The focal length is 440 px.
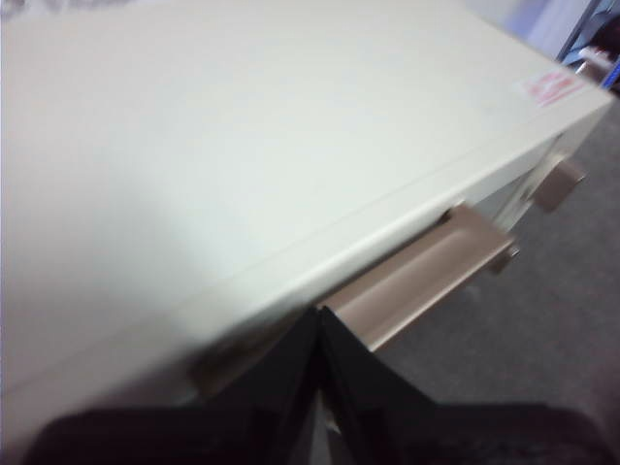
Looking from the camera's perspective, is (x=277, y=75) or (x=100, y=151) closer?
(x=100, y=151)

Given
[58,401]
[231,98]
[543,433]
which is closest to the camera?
[543,433]

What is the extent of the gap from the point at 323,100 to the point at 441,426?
0.187 m

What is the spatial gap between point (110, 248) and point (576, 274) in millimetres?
451

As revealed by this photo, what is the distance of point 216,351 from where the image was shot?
142 mm

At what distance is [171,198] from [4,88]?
10.2 cm

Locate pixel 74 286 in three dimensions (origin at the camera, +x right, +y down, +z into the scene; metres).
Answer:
(-0.073, 0.017, 0.139)

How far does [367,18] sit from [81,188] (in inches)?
8.09

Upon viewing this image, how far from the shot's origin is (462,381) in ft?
1.153

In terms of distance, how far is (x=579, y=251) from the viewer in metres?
0.467

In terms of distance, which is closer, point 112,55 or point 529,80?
point 112,55

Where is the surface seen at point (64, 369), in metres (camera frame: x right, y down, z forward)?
(-0.067, 0.037, 0.122)

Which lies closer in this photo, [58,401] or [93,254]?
[58,401]

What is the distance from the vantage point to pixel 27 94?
195 mm

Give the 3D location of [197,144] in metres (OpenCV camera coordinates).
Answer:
(-0.047, -0.037, 0.187)

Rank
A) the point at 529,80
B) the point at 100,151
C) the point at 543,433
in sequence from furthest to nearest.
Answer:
the point at 529,80
the point at 100,151
the point at 543,433

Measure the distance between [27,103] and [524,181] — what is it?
10.03 inches

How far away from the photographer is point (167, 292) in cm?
14.0

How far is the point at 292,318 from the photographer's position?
0.161m

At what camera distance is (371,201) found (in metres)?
0.176

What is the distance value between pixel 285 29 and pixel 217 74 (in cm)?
6.4

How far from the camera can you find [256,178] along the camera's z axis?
17.7cm

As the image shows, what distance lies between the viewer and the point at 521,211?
31.2 centimetres
